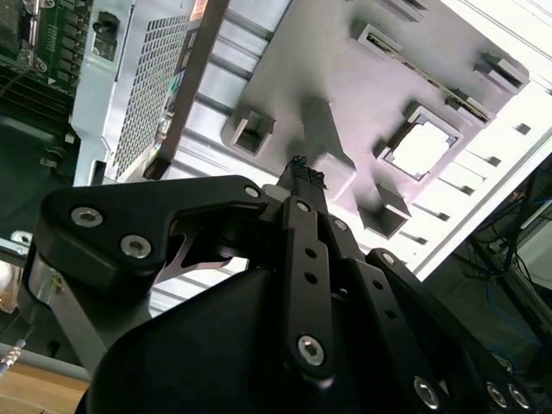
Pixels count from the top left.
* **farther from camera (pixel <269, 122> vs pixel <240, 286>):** Pixel <269, 122>
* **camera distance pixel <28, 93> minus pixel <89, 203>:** 9.5 inches
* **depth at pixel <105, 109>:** 6.7 inches
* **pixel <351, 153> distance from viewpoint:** 13.9 inches
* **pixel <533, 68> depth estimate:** 12.1 inches
